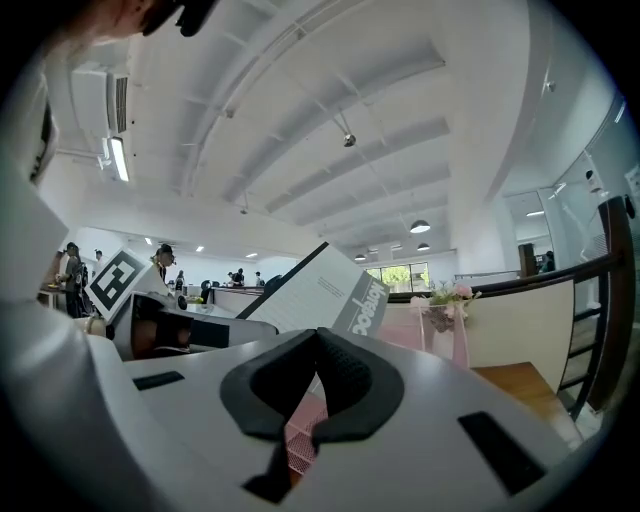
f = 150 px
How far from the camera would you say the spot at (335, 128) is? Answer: 7.6 feet
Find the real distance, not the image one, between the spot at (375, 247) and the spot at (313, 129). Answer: 17.1 feet
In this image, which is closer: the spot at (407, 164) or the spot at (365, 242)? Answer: the spot at (407, 164)
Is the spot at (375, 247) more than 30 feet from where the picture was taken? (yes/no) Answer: no
